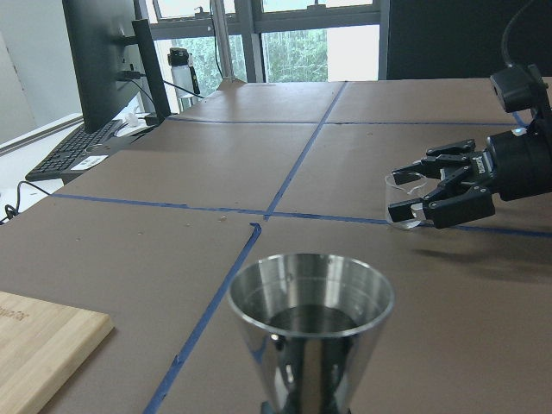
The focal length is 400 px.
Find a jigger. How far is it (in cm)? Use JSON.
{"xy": [311, 310], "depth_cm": 21.2}
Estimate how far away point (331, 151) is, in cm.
75.2
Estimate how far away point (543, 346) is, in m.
0.338
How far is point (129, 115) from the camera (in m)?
1.331
